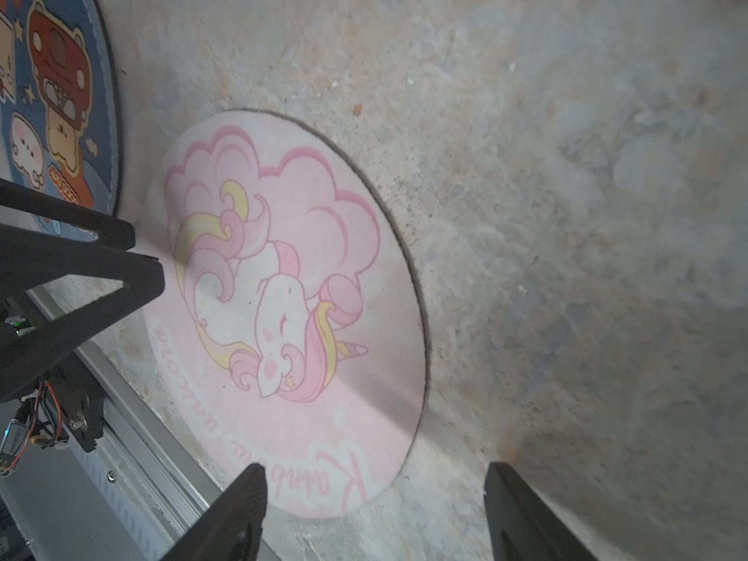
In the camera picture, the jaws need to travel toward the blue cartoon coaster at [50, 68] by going up.
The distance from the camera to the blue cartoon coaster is 197 millimetres.
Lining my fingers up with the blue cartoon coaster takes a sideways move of 207 millimetres left.
